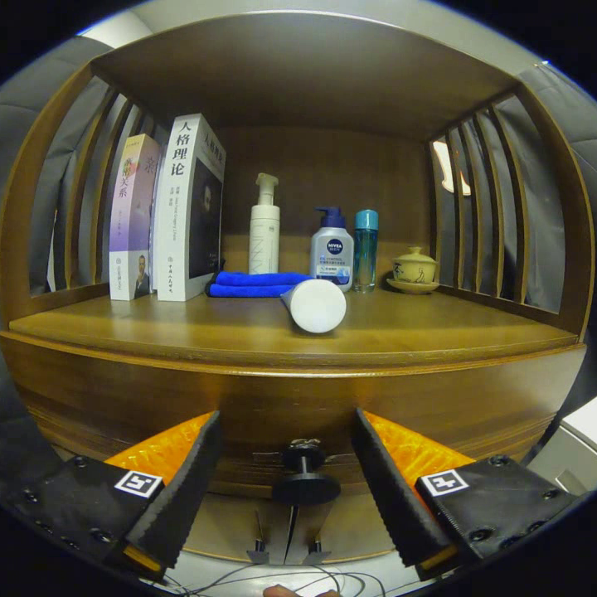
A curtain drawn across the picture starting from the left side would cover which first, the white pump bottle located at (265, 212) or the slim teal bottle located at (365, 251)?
The white pump bottle
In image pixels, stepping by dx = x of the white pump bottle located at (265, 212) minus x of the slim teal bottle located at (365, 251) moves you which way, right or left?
Left
